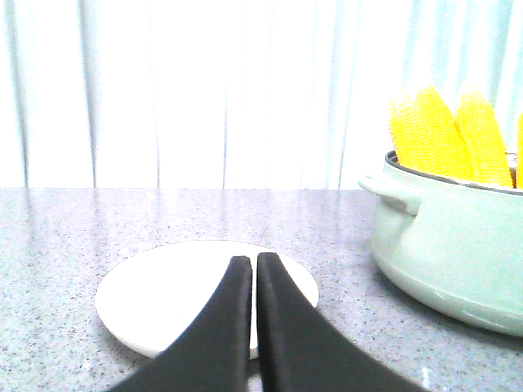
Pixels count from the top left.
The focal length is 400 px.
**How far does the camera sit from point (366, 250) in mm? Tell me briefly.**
Depth: 534 millimeters.

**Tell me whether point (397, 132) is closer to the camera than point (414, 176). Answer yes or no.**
no

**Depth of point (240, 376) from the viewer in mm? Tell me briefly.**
Close to 63 millimeters.

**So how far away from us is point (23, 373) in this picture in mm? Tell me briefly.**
Roughly 295 millimeters.

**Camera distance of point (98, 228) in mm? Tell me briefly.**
About 574 millimeters from the camera.

